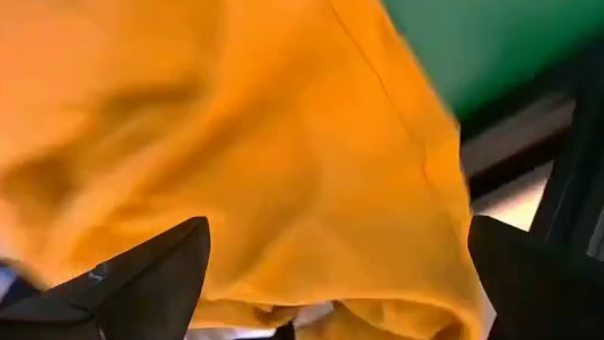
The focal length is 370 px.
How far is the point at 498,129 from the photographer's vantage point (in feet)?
0.579

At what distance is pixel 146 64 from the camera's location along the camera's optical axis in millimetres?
123

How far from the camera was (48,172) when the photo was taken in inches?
5.86

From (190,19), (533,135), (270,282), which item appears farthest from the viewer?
(533,135)

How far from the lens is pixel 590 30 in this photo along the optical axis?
142mm

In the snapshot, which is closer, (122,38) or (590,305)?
(590,305)

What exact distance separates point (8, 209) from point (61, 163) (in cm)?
3.0

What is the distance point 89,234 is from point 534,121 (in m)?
0.201

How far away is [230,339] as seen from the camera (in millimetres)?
213

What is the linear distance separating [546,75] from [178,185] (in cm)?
16.1

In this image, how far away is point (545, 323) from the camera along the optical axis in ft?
0.249

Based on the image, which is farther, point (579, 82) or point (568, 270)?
point (579, 82)

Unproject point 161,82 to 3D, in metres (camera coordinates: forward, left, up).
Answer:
(0.126, 0.047, 0.029)

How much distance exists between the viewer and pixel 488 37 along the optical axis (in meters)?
0.144

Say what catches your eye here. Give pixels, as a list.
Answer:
- yellow towel [235,140]

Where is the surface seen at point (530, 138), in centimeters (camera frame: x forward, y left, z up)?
(18.1, -11.4, 1.6)

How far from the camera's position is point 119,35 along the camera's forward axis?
0.386 ft
